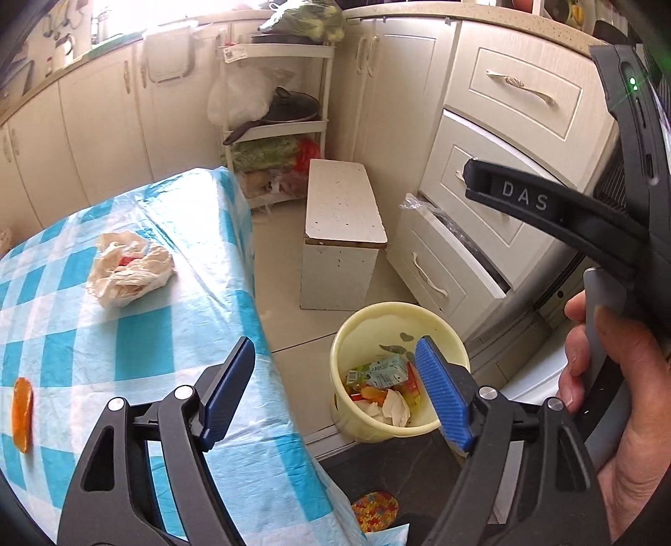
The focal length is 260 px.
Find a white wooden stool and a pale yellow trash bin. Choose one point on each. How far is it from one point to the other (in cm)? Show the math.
White wooden stool: pixel (346, 235), depth: about 51.4 cm
Pale yellow trash bin: pixel (390, 323), depth: about 44.7 cm
Gap in the image plane: about 18.0 cm
Depth gap = 51.4 - 44.7 = 6.7 cm
Distance = sqrt(gap in the image plane^2 + depth gap^2) = sqrt(18.0^2 + 6.7^2) = 19.2 cm
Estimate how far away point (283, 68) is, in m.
0.683
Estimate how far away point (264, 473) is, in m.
0.107
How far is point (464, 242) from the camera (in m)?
0.490
